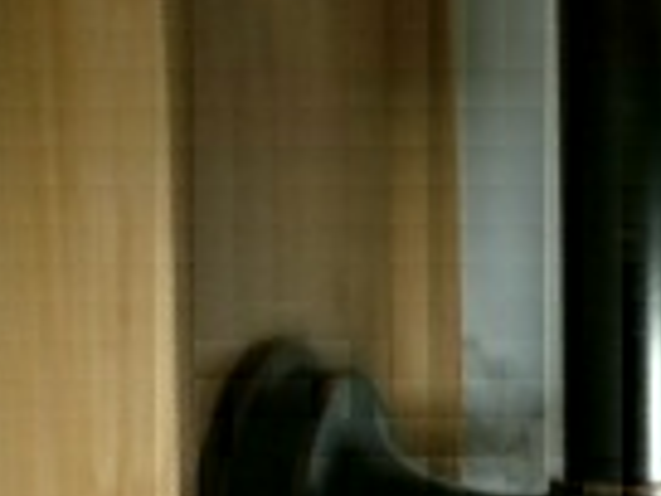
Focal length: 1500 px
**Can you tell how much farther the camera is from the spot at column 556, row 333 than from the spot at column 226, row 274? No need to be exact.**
3 inches

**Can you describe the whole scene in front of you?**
I see a close-up of tan and brown wood-like surfaces in vertical bands, with a pale blue-grey strip and a black vertical shape towards the right. A dark, curved object that looks like a door handle sits at the bottom. The picture is too blurry to make out fine details.

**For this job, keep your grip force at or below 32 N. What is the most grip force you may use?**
32 N

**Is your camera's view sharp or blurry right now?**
Blurry

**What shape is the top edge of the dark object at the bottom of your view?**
Rounded, curved

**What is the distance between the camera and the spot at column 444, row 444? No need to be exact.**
10 inches

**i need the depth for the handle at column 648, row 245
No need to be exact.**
7 inches

